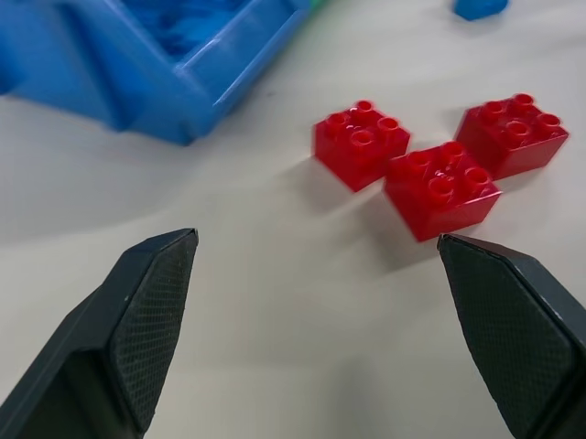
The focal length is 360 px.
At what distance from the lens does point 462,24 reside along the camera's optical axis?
10.16 inches

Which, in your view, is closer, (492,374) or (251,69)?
(492,374)

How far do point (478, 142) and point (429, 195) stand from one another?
57 millimetres

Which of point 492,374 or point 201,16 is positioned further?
point 201,16

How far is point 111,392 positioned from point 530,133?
0.589 ft

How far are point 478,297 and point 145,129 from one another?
0.174 m

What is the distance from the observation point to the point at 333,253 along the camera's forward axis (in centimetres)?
15.2

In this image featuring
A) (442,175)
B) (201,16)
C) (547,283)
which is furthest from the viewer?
(201,16)

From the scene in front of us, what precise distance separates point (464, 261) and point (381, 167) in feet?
0.264

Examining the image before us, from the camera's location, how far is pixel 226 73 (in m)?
0.170

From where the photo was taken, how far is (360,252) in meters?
0.152

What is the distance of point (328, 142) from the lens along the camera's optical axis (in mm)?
164

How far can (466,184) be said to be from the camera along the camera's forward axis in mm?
135

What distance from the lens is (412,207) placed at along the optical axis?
145 mm

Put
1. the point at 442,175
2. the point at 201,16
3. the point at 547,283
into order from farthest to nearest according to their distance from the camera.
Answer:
the point at 201,16
the point at 442,175
the point at 547,283

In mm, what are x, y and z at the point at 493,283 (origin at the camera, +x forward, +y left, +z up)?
(76, -43, -14)

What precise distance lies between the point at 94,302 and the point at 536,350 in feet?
0.258

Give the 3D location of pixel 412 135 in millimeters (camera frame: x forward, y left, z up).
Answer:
(191, -64, 45)

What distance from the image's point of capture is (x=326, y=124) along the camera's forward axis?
0.164 m

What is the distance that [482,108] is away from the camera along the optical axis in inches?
6.52

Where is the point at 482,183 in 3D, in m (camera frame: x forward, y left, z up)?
(0.133, -0.071, 0.014)

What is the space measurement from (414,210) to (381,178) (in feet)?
0.101

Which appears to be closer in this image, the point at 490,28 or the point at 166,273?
the point at 166,273
